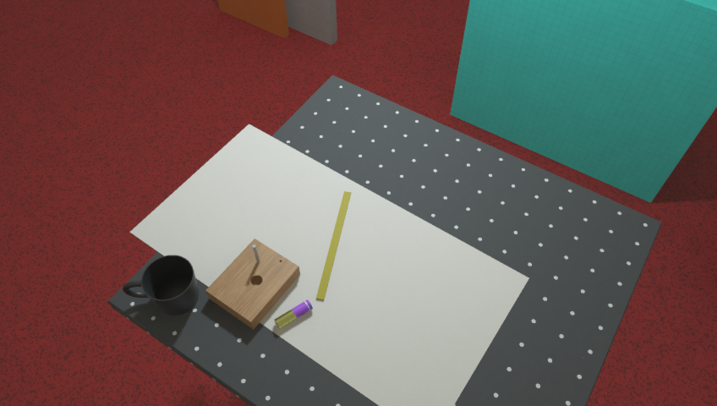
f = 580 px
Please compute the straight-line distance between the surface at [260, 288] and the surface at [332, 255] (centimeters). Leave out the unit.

14.4

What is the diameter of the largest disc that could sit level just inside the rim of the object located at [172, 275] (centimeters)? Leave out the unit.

8.1

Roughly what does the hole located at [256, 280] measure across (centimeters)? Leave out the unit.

2.0

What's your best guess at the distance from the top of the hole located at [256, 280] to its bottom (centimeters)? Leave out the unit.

1.3

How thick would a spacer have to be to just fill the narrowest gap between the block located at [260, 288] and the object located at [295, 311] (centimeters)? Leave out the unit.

2.1

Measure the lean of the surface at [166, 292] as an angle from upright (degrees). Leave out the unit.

90

